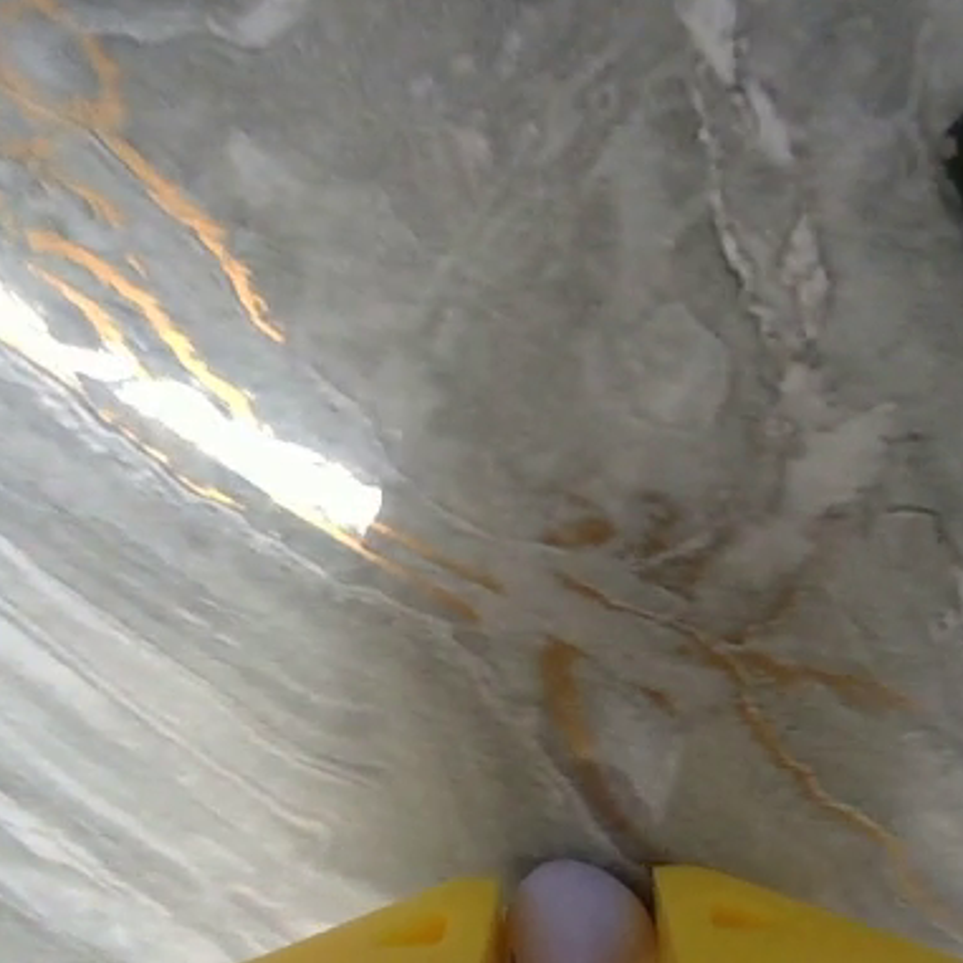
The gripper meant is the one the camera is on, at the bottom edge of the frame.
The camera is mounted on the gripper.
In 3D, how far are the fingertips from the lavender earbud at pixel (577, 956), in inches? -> It's 0.2 in.
